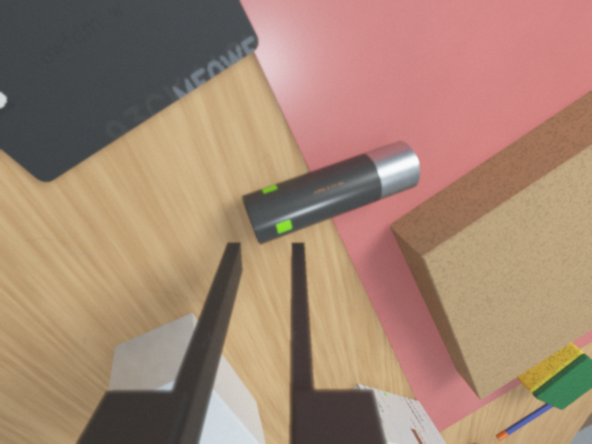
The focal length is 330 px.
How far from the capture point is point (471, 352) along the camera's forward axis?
0.705 feet

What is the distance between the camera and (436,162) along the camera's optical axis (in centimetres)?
16.0

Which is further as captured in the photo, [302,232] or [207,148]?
[302,232]

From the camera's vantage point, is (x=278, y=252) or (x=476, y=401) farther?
(x=476, y=401)

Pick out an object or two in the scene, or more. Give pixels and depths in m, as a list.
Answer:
- box (510,252): 0.168 m
- pencil (524,421): 0.432 m
- battery (331,191): 0.126 m
- card (104,69): 0.099 m
- block (159,371): 0.140 m
- sponge (560,377): 0.304 m

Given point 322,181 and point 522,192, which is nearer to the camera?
point 322,181

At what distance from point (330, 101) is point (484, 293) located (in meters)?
0.14

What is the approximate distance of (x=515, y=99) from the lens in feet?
0.51

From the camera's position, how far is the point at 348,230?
0.542 ft

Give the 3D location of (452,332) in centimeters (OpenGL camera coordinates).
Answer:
(9.2, -6.5, -19.4)

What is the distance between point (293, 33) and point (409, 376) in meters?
0.26

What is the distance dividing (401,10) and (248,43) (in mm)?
57

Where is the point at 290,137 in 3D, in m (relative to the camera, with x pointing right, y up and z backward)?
(-0.002, 0.034, -0.132)

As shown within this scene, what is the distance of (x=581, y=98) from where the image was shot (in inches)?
6.52

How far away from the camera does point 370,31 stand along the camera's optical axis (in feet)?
0.39

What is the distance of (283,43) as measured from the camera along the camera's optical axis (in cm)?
11.2

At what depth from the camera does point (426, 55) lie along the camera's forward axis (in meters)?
0.13

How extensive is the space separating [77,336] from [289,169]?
121 millimetres
